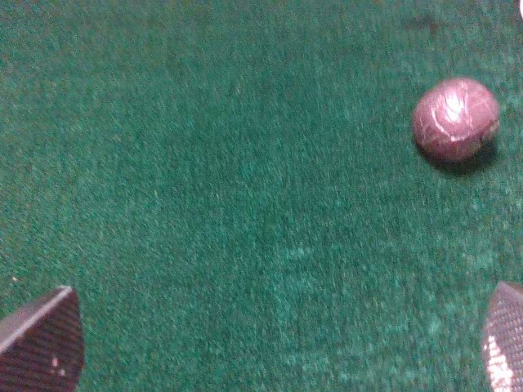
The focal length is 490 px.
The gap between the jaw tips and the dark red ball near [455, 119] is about 280 mm.
